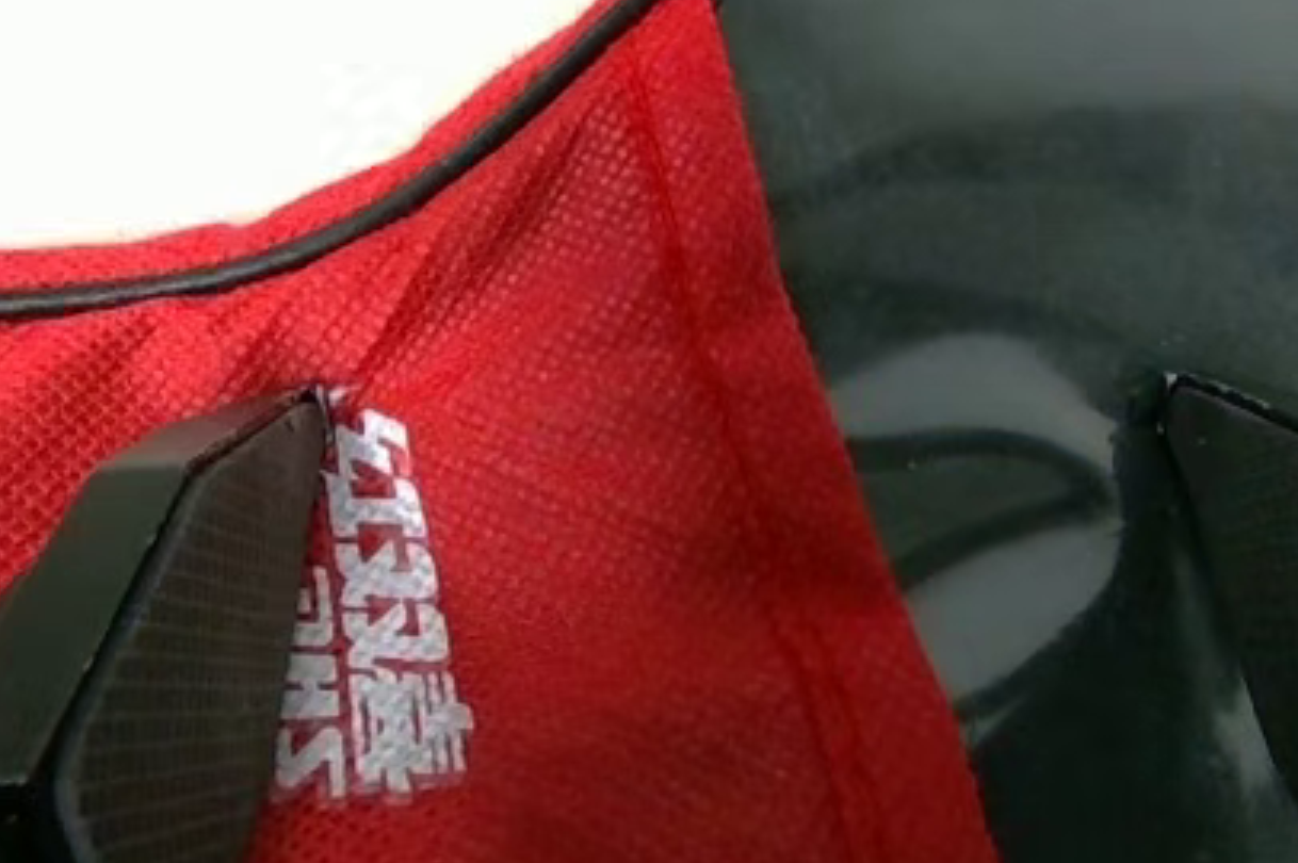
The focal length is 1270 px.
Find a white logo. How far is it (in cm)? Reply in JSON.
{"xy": [391, 605], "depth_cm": 9.5}
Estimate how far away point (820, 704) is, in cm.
9.2
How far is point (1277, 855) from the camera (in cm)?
9.3
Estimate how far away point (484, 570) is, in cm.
9.6
